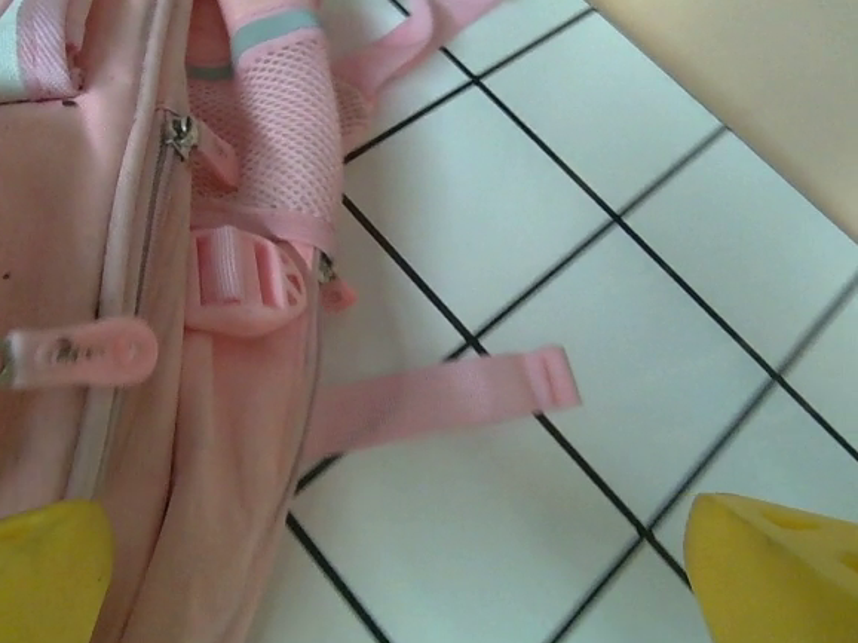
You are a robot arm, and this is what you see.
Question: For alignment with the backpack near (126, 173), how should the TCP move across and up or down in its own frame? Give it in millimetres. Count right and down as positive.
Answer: (-68, -38)

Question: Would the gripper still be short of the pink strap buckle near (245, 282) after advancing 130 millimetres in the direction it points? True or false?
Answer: false

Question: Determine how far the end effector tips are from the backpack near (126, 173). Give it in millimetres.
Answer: 112

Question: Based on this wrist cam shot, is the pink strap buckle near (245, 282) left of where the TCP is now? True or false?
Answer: true

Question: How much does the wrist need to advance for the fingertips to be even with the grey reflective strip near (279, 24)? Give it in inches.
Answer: 6.7

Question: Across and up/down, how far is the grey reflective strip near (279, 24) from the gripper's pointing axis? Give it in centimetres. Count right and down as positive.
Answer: (-4.1, -7.1)

